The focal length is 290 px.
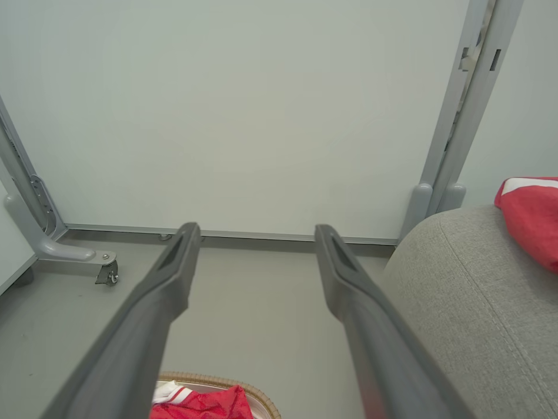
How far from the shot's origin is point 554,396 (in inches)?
7.73

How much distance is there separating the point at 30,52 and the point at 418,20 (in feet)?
2.31

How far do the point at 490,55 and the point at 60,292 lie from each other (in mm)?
985

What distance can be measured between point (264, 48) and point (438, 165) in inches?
15.81

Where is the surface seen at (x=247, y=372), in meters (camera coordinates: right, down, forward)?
(-0.055, 0.283, 0.490)

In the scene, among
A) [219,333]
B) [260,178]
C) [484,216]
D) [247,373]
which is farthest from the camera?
[260,178]

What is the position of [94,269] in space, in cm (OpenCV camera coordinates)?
(-44.7, 14.7, 64.6)

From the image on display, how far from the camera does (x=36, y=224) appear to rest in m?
0.59

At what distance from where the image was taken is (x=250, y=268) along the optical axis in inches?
27.45

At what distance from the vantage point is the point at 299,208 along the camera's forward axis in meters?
0.66

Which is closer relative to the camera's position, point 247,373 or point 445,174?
point 247,373

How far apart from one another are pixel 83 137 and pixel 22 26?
0.22 m

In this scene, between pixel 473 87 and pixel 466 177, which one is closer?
pixel 473 87

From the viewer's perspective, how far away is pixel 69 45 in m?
0.48

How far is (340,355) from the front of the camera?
20.53 inches

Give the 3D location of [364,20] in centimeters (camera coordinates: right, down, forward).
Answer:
(13.9, -30.7, 47.2)

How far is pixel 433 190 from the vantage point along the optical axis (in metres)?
0.62

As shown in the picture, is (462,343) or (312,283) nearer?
(462,343)

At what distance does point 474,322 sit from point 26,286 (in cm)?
87.3

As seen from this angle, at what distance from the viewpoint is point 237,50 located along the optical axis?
494 millimetres

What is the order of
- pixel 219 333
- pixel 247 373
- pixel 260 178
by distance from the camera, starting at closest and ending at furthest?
pixel 247 373, pixel 219 333, pixel 260 178

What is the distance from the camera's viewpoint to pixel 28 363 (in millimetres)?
478

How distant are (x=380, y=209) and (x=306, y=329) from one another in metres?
0.30
